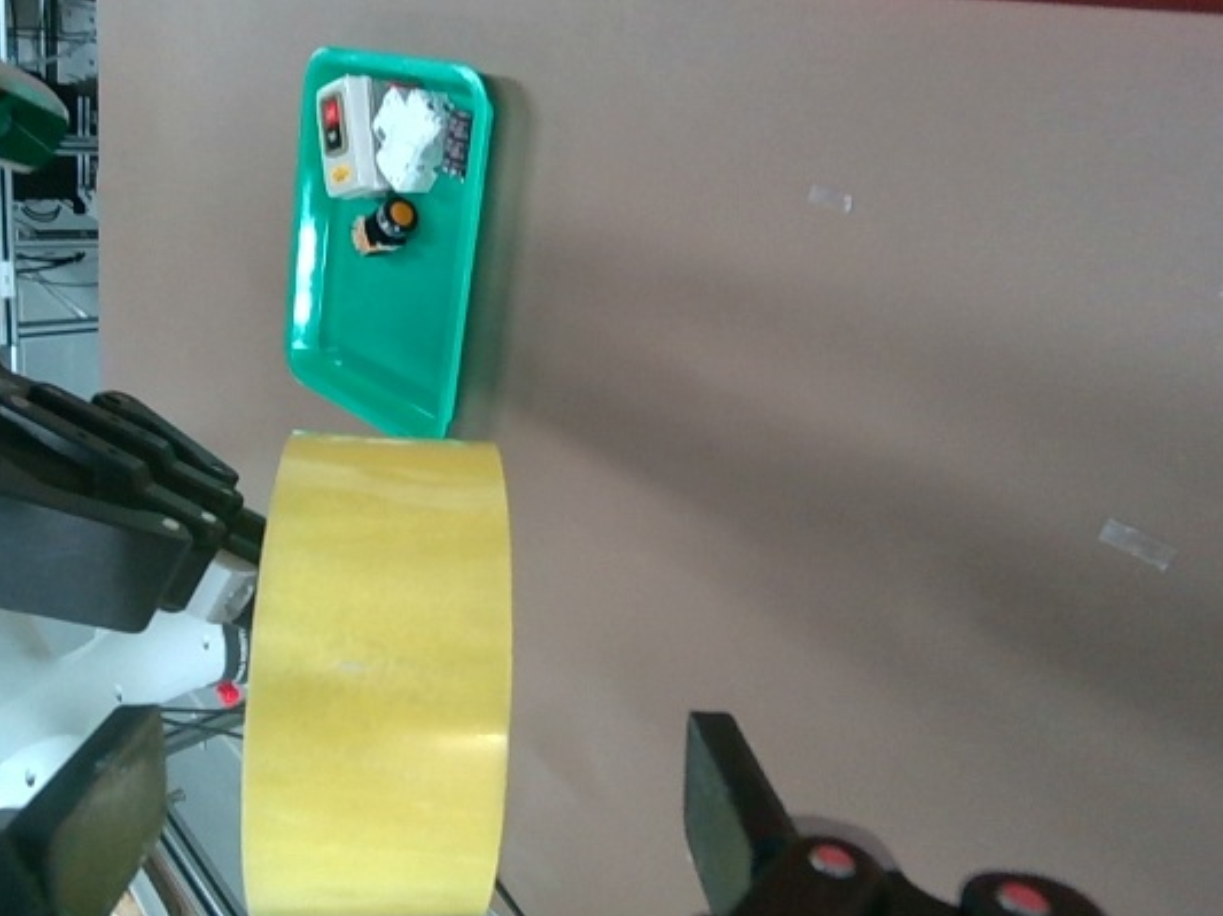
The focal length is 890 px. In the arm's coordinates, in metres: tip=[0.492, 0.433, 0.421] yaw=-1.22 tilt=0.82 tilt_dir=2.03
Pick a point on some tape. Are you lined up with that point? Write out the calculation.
Tape: at (379, 669)
Going straight down, the gripper lands at: (475, 711)
Gap right in the picture ≈ -0.014 m
Gap up in the picture ≈ 0.007 m
Picture right, in the arm's axes = (cos(yaw), sin(yaw)) = (cos(-1.22), sin(-1.22)) = (0.344, -0.939)
Picture up, in the arm's axes = (-sin(yaw), cos(yaw)) = (0.939, 0.344)
Move = gap right × picture right + gap up × picture up = -0.014 × (0.344, -0.939) + 0.007 × (0.939, 0.344) = (0.002, 0.016) m
Target = tip + move = (0.492, 0.433) + (0.002, 0.016) = (0.494, 0.449) m
Distance to move = √(0.002² + 0.016²) = 0.016 m
Lined up (within 0.02 m)? 0.016 < 0.02, so yes
